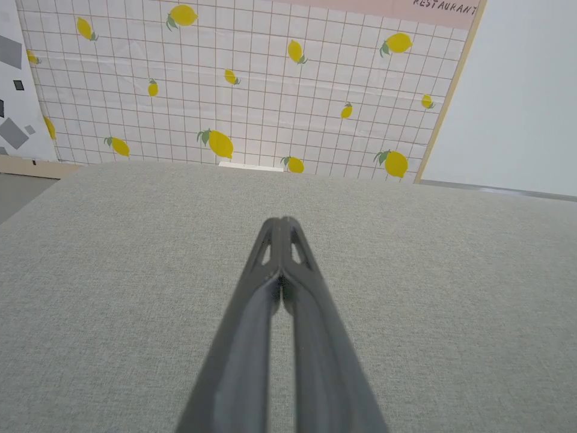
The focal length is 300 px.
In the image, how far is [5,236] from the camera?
28.5 cm

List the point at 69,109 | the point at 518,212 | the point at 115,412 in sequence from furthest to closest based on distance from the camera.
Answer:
1. the point at 69,109
2. the point at 518,212
3. the point at 115,412

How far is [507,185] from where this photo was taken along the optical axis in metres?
1.25

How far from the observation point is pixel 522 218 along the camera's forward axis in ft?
1.42

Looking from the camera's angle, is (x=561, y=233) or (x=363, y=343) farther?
(x=561, y=233)

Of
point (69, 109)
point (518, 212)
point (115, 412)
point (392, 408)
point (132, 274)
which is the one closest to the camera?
point (115, 412)

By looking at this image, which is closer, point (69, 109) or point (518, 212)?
point (518, 212)

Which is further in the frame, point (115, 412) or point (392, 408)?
point (392, 408)

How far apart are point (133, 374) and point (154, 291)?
6.7cm

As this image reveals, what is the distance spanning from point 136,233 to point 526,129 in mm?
1378

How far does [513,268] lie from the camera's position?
319 mm

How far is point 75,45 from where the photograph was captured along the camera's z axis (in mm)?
752

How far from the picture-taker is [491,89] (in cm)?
102.9

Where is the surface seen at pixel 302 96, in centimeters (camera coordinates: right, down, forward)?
(4.2, -35.8, 86.1)

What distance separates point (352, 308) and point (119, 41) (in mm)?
920

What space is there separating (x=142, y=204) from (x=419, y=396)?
328mm

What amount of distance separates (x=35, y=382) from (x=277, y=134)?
845 millimetres

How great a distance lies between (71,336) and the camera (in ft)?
0.66

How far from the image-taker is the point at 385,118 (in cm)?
90.5

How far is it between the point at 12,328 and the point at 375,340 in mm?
273

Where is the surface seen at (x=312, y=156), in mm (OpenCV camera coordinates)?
(80, -201, 967)

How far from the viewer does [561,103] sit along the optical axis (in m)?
1.06

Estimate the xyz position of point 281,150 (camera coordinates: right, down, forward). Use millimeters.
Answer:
(-22, -218, 954)
